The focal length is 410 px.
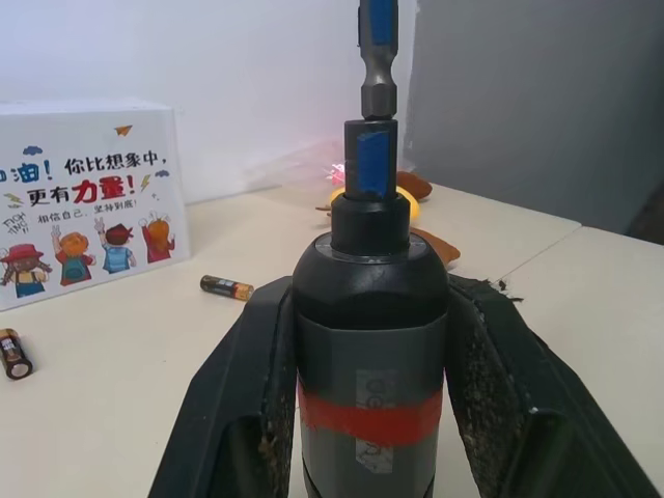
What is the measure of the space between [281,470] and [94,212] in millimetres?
350

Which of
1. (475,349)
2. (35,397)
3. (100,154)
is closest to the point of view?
(475,349)

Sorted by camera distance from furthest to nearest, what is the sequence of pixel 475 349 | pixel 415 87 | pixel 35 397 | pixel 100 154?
pixel 415 87
pixel 100 154
pixel 35 397
pixel 475 349

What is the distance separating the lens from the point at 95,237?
35.5cm

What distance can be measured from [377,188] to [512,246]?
17.05 inches

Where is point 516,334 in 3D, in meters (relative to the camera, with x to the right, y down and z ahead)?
(0.031, 0.014, 0.068)

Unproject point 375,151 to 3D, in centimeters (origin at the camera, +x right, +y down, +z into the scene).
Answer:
(0.8, -1.9, 7.7)

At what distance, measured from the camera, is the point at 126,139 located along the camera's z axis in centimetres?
34.5

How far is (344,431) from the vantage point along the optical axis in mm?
84

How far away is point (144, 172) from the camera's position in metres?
0.364

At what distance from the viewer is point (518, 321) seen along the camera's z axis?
2.79 inches

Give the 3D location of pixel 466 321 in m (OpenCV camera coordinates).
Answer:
(0.025, 0.013, 0.077)

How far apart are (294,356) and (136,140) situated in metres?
0.333

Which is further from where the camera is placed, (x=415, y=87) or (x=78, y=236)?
(x=415, y=87)

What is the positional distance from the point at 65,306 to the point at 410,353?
13.91 inches

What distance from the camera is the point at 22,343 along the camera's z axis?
294 mm

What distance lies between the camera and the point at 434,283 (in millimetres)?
79

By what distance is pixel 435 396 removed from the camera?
87 mm

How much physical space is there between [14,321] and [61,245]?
0.224 feet

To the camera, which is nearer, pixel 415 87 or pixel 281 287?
pixel 281 287

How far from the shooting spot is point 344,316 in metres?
0.076

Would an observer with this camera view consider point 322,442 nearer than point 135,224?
Yes

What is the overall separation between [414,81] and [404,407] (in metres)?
0.807
